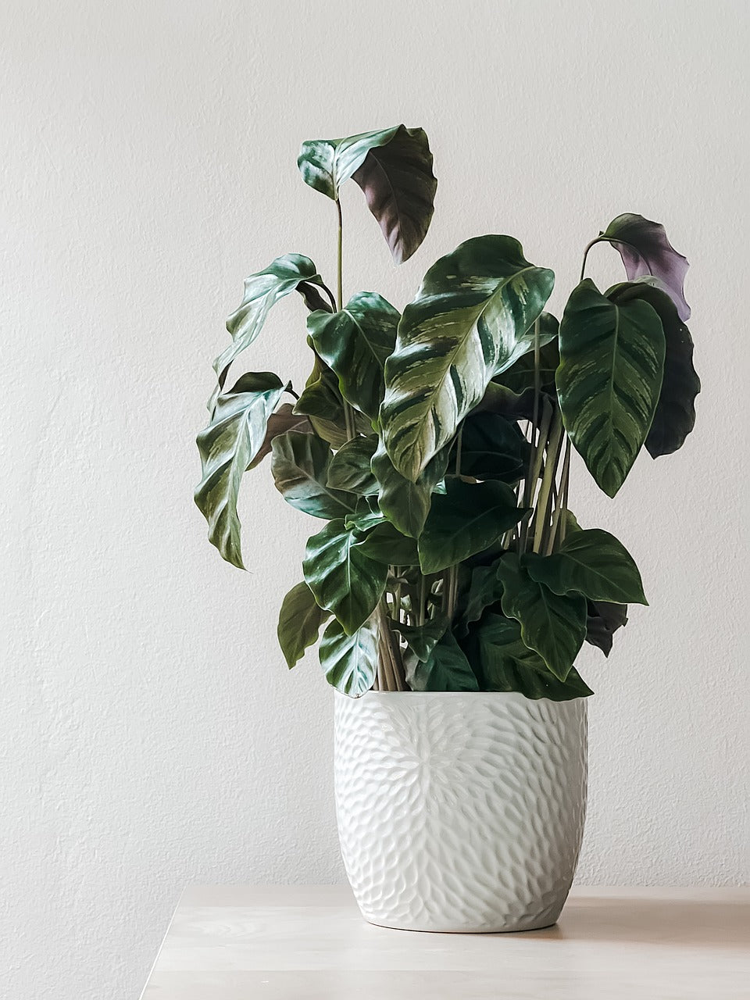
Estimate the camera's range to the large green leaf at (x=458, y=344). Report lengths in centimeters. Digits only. 89.4
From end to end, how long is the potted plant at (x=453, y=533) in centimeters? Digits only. 52.2
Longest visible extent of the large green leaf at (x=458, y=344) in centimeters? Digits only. 14.9
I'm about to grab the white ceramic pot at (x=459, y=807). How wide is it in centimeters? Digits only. 16.1
